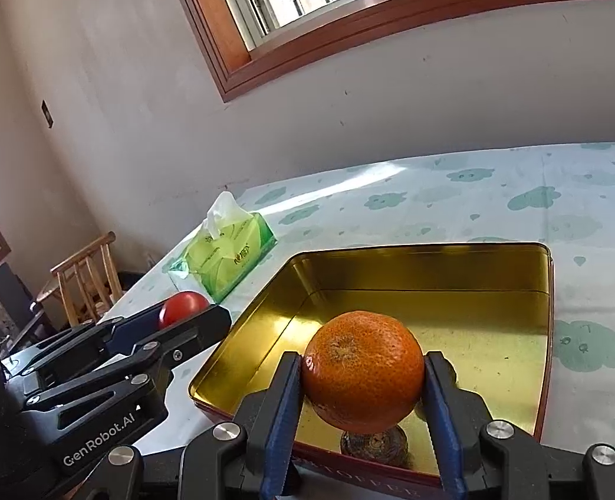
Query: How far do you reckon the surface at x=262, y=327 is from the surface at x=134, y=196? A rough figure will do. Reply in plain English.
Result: About 1.62 m, straight-line.
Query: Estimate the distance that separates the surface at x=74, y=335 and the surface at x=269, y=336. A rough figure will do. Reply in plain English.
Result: approx 0.18 m
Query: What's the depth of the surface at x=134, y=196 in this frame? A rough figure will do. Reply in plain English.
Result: That's 1.67 m.
